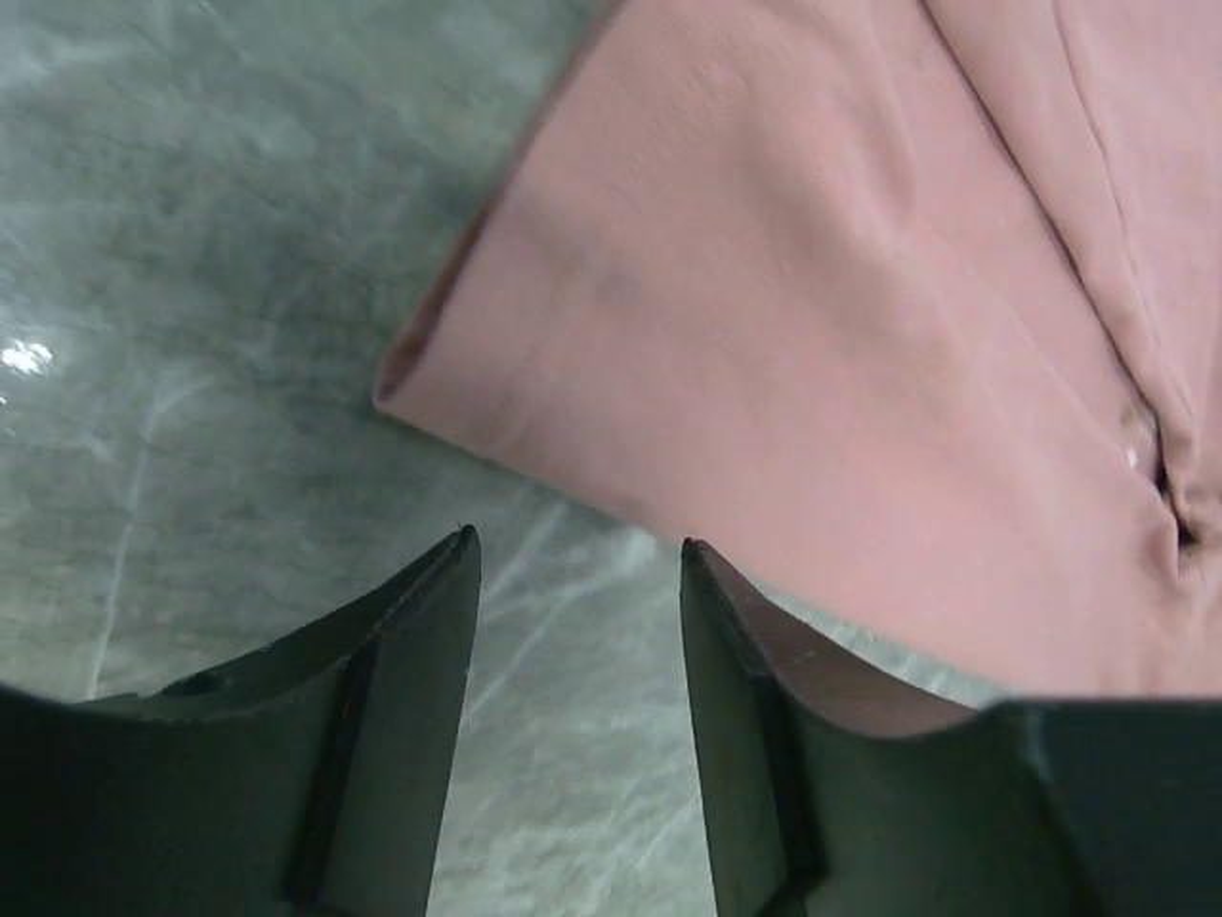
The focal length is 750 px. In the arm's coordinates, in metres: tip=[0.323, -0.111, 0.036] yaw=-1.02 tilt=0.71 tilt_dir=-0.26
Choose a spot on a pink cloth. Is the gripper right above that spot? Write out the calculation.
Pink cloth: at (833, 287)
Going straight down, the gripper lands at: (523, 502)
Gap right in the picture ≈ 0.079 m
Gap up in the picture ≈ 0.043 m
Picture right, in the arm's axes = (cos(yaw), sin(yaw)) = (cos(-1.02), sin(-1.02)) = (0.523, -0.852)
Picture up, in the arm's axes = (-sin(yaw), cos(yaw)) = (0.852, 0.523)
Move = gap right · picture right + gap up · picture up = 0.079 · (0.523, -0.852) + 0.043 · (0.852, 0.523) = (0.078, -0.045) m
Target = tip + move = (0.323, -0.111) + (0.078, -0.045) = (0.401, -0.156) m
Length of the move = √(0.078² + (-0.045)²) = 0.090 m
Lined up (within 0.02 m)? 0.090 ≥ 0.02, so no
